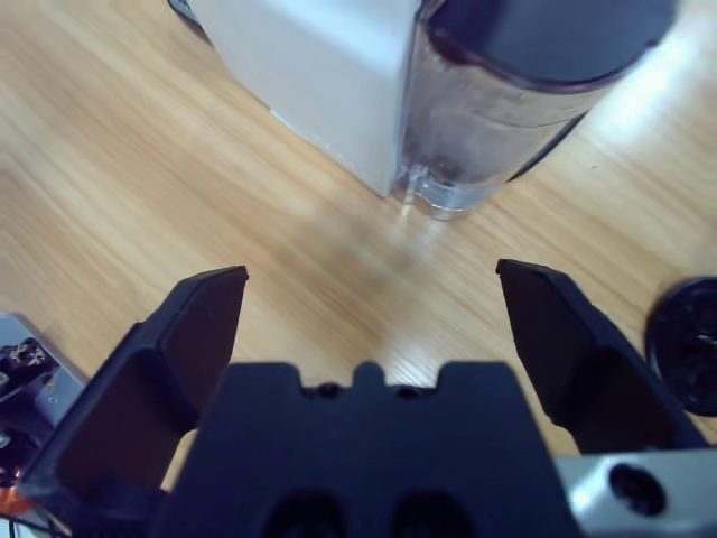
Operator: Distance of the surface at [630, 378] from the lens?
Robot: About 7.2 cm.
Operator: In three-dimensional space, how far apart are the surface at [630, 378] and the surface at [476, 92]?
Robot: About 10.7 cm.
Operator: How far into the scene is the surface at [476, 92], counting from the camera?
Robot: About 12.4 cm.
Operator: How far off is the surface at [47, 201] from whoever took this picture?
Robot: About 28.9 cm.
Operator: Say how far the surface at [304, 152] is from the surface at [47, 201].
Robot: About 23.4 cm.
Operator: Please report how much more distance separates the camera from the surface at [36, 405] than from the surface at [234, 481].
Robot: About 21.9 cm.
